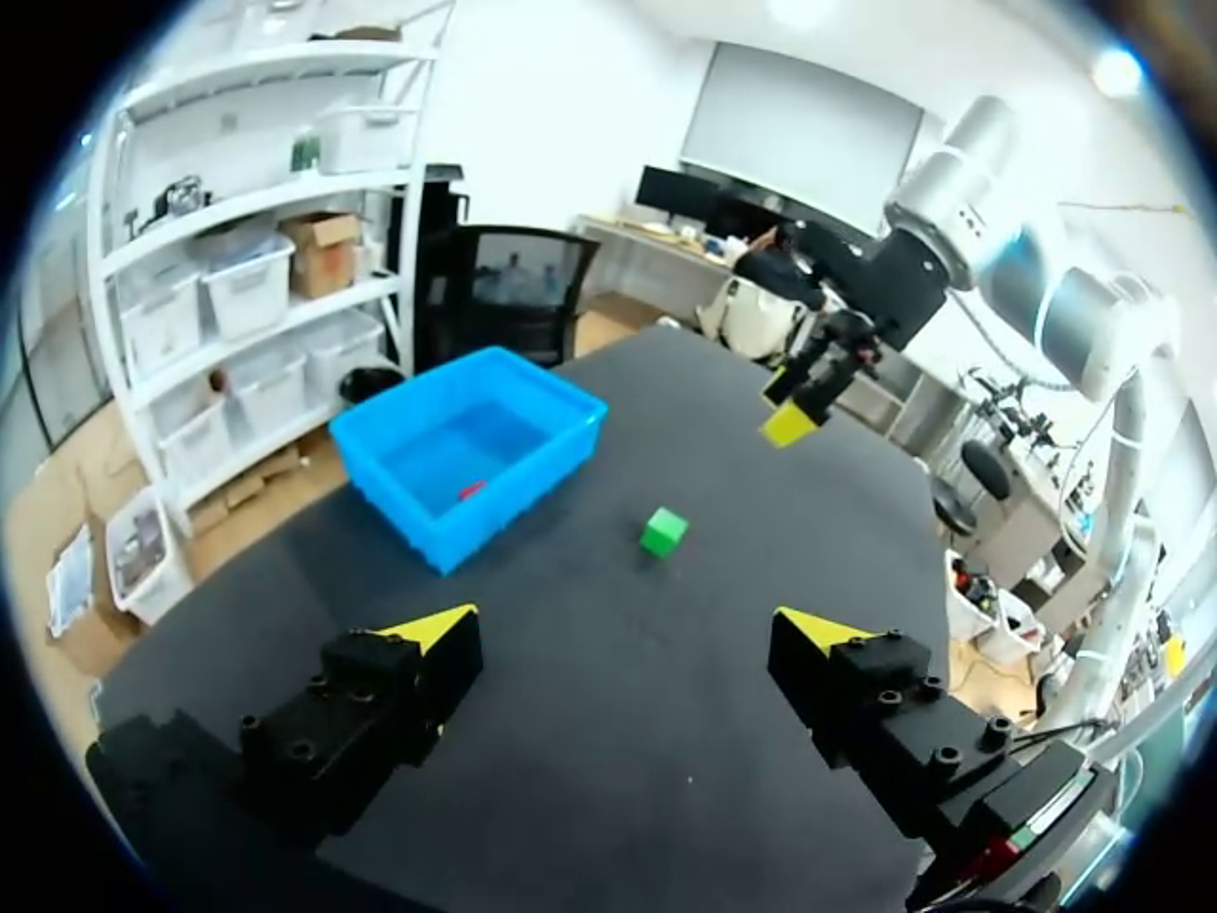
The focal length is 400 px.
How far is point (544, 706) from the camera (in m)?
0.24
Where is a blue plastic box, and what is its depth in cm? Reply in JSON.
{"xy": [453, 451], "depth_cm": 39.9}
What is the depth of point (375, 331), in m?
1.23
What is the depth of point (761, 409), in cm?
67.0
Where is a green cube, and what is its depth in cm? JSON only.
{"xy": [666, 527], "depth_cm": 36.3}
